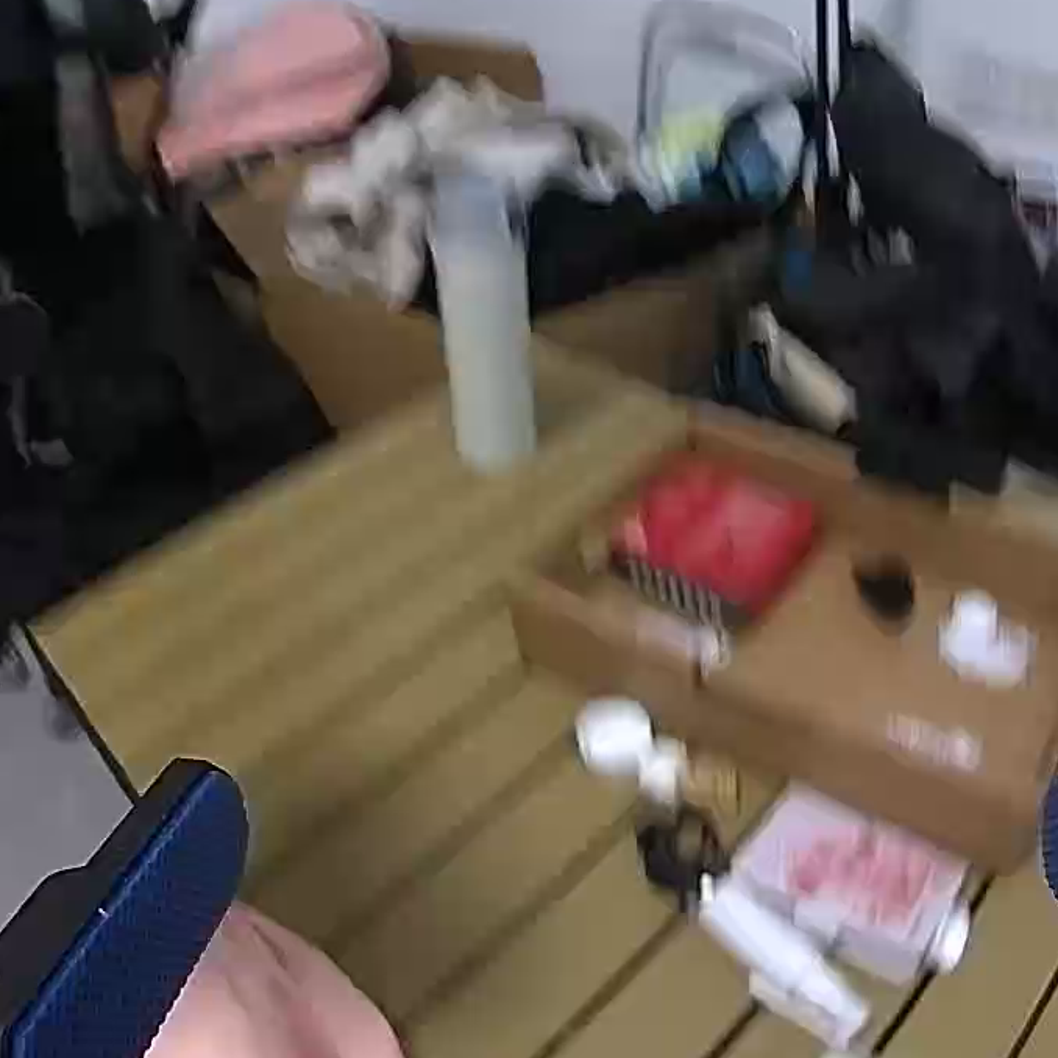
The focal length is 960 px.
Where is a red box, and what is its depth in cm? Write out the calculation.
Position in the image: (721, 529)
Edge pixels: (631, 502), (791, 580)
Apparent size = sqrt((791 - 631)**2 + (580 - 502)**2) = 178 px
True size ~ 11.9 cm
Depth = focal length * true size / apparent size = 960 * 11.9 / 178 = 64.2 cm
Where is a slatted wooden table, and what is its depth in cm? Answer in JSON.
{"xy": [351, 553], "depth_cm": 66.1}
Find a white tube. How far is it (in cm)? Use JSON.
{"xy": [788, 951], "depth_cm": 39.9}
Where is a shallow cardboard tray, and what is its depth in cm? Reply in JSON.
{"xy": [991, 787], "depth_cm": 42.2}
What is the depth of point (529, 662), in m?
0.576
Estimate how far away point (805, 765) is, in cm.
48.5
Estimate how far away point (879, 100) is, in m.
0.904
